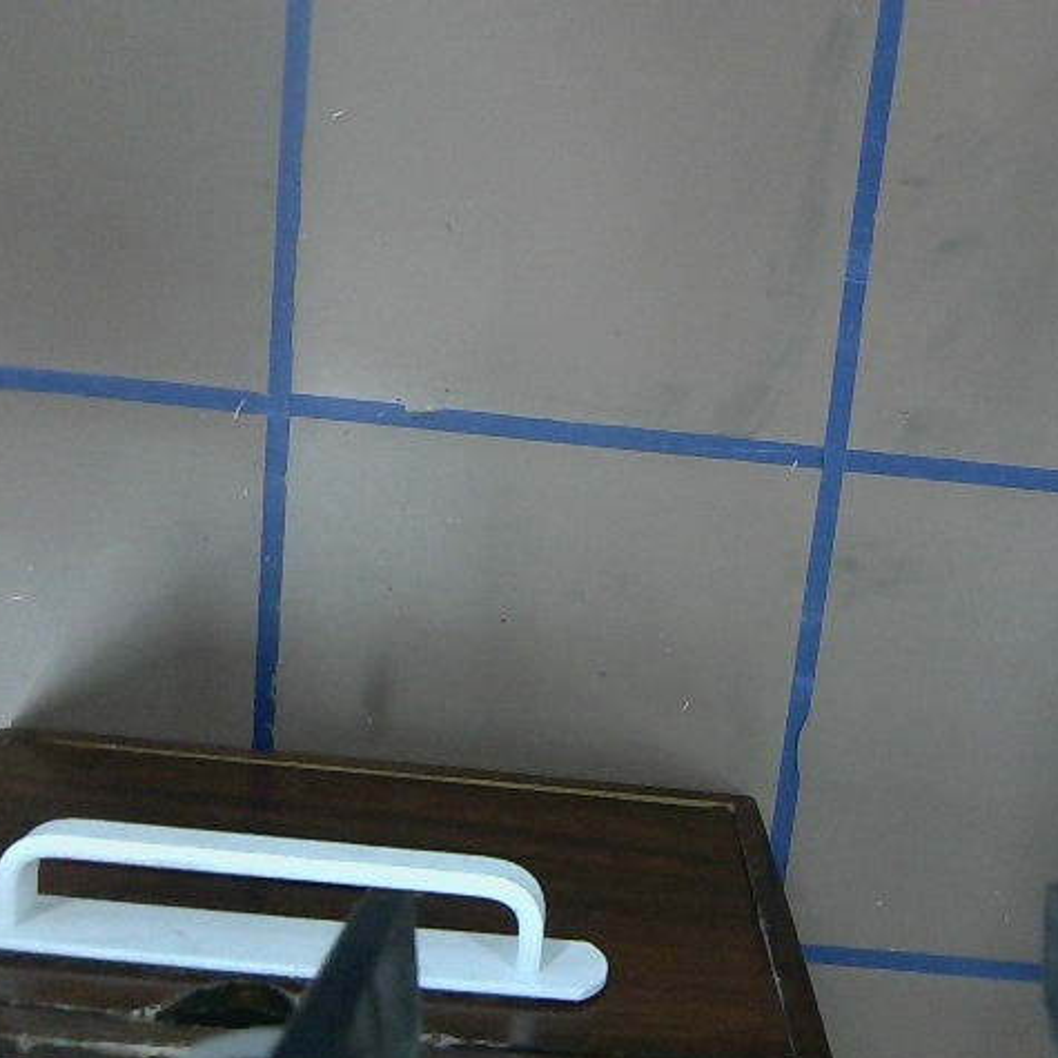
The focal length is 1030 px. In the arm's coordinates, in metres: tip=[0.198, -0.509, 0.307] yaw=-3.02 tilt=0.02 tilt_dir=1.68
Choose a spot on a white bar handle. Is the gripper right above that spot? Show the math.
White bar handle: pixel (500, 880)
Going straight down, the gripper lands at: (675, 586)
Gap right in the picture ≈ -0.058 m
Gap up in the picture ≈ -0.064 m
Picture right, in the arm's axes = (cos(yaw), sin(yaw)) = (cos(-3.02), sin(-3.02)) = (-0.993, -0.121)
Picture up, in the arm's axes = (-sin(yaw), cos(yaw)) = (0.121, -0.993)
Move = gap right × picture right + gap up × picture up = -0.058 × (-0.993, -0.121) + (-0.064) × (0.121, -0.993) = (0.050, 0.071) m
Goal = tip + move = (0.198, -0.509) + (0.050, 0.071) = (0.248, -0.438) m
Length of the move = √(0.050² + 0.071²) = 0.087 m
Lined up (within 0.02 m)? 0.087 ≥ 0.02, so no
